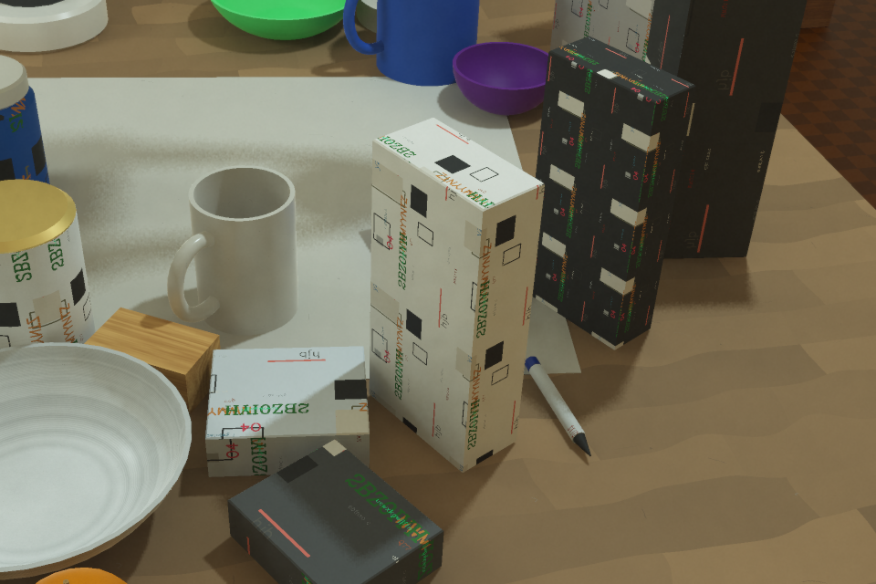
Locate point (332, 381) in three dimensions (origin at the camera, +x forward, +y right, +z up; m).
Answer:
(0.705, -0.061, -0.052)

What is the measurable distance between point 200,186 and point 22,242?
133 millimetres

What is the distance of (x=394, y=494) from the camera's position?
638 millimetres

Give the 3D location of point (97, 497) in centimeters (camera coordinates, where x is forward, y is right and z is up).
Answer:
(66.0, -18.5, -11.2)

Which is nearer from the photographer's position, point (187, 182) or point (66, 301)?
point (66, 301)

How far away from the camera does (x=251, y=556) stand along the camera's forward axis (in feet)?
2.08

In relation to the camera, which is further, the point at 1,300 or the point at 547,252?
the point at 547,252

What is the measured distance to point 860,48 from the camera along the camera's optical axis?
10.618ft

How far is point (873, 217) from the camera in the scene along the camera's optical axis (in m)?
0.93

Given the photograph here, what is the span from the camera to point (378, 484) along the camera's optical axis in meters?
0.64

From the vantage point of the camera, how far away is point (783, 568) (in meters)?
0.65

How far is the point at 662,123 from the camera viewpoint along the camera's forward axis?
0.69 metres

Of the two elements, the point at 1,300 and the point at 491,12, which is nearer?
the point at 1,300

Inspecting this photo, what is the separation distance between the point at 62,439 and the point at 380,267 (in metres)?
0.21

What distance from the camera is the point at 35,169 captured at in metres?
0.87

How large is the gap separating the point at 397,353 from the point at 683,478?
17.9 cm

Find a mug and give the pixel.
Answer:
(239, 252)

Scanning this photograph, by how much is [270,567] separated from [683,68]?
0.41 metres
